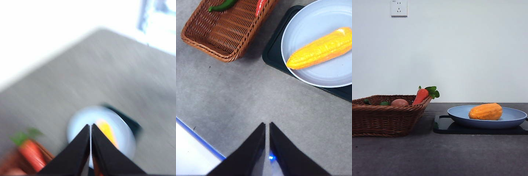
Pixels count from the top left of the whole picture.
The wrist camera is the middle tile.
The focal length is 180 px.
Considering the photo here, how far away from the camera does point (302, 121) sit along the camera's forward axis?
1.133ft

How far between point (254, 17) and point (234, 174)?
0.438m

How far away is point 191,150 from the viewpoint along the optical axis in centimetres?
41.0

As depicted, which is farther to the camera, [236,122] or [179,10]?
[179,10]

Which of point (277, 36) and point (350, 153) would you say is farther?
point (277, 36)

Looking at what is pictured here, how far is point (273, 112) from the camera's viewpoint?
1.215 feet

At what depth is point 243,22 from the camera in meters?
0.455

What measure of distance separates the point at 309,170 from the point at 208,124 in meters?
0.383

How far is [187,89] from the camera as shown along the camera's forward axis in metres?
0.470

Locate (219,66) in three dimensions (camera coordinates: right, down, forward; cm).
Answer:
(-11.5, -5.5, 45.7)

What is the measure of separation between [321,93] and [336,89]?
29 mm

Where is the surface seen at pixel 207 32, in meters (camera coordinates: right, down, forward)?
(-0.155, -0.152, 0.484)

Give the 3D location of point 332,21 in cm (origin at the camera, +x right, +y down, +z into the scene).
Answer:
(14.9, -14.3, 37.9)

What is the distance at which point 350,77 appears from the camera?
1.070ft

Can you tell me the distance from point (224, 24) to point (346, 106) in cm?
36.2

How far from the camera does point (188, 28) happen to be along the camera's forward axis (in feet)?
1.486

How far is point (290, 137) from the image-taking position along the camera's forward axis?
1.129ft

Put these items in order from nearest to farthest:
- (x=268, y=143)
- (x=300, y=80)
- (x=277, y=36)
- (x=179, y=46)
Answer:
(x=268, y=143) < (x=300, y=80) < (x=277, y=36) < (x=179, y=46)

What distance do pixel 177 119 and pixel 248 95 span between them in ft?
0.644

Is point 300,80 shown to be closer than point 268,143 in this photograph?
No

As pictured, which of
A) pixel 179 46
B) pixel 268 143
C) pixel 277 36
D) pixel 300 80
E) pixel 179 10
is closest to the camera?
pixel 268 143

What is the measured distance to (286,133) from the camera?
0.348 metres
